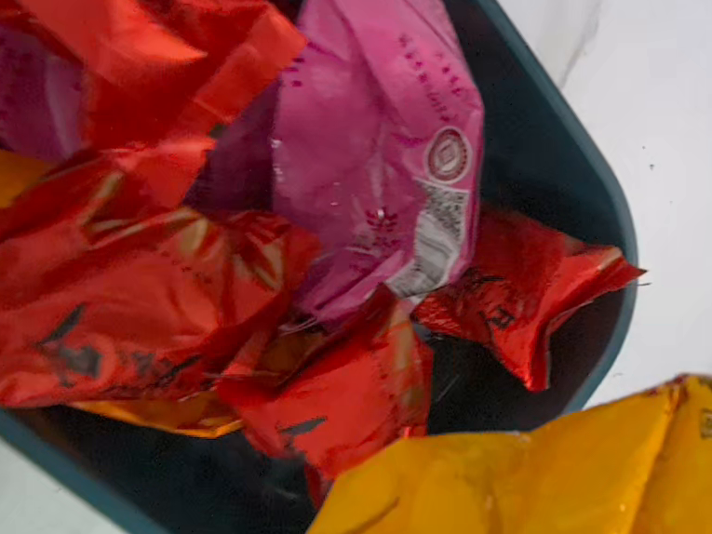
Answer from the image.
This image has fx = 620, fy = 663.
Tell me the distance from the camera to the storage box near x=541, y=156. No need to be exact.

Estimated at 187 millimeters.

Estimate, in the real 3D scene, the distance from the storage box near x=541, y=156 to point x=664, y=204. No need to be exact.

Around 122 millimeters.

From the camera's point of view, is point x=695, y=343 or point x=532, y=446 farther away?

Farther: point x=695, y=343

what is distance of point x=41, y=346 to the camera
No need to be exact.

150 millimeters.

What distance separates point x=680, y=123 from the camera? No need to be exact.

Estimated at 272 millimeters.

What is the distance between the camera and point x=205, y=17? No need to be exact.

155 millimeters.

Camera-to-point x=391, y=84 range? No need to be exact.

Maybe 166 millimeters.

